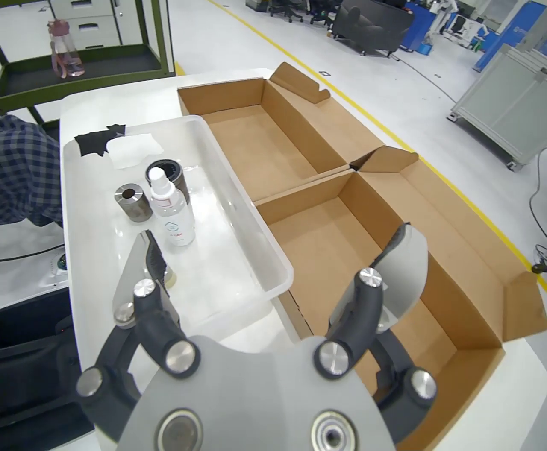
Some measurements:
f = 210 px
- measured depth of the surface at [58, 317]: 49 cm
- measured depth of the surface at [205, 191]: 37 cm
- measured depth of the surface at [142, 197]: 30 cm
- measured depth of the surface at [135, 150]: 32 cm
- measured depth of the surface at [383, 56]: 328 cm
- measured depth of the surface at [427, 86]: 287 cm
